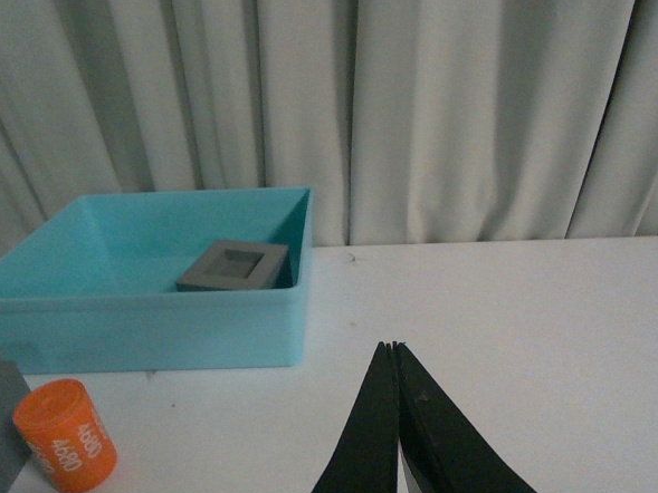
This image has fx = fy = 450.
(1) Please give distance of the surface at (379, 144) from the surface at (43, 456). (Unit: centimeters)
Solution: Around 45.7 centimeters.
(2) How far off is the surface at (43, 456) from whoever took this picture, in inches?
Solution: Maybe 12.6 inches.
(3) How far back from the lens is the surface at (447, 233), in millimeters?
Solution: 654 millimeters from the camera.
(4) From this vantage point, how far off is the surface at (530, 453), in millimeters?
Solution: Roughly 361 millimeters.
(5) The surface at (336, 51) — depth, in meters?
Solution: Close to 0.518 meters.
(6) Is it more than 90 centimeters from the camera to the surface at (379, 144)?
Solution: No.
